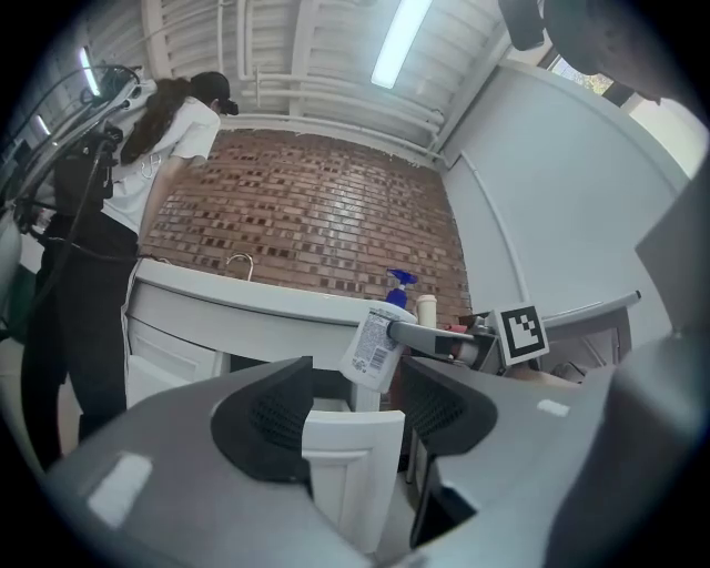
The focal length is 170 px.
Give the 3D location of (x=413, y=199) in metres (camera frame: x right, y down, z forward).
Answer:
(0.484, -0.709, 1.288)

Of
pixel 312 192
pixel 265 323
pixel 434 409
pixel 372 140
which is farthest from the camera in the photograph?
pixel 372 140

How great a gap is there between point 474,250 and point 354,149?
1.41 meters

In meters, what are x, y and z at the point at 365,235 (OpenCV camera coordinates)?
(0.061, -0.297, 1.029)

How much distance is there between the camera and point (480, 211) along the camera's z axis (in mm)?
1081

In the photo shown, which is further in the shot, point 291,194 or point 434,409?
point 291,194

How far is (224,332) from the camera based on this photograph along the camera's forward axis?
280mm

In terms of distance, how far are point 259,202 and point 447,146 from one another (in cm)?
203.2

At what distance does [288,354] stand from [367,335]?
0.19 m

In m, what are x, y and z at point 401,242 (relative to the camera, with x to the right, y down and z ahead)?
(0.303, -0.272, 1.084)

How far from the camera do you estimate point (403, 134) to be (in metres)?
1.54

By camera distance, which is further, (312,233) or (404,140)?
(404,140)

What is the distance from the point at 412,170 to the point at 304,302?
5.846ft

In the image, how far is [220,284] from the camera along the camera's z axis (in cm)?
27.3

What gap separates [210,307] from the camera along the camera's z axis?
281 mm

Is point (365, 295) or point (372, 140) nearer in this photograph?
point (365, 295)

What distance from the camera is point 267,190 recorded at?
3.195ft

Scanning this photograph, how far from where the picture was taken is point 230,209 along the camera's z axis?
865mm

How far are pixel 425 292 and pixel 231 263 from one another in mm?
1134

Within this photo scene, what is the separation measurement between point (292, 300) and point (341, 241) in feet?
2.37

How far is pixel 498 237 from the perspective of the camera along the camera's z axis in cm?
92.8

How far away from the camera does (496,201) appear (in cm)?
93.9

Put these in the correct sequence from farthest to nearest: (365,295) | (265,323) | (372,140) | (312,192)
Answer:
(372,140) → (312,192) → (365,295) → (265,323)
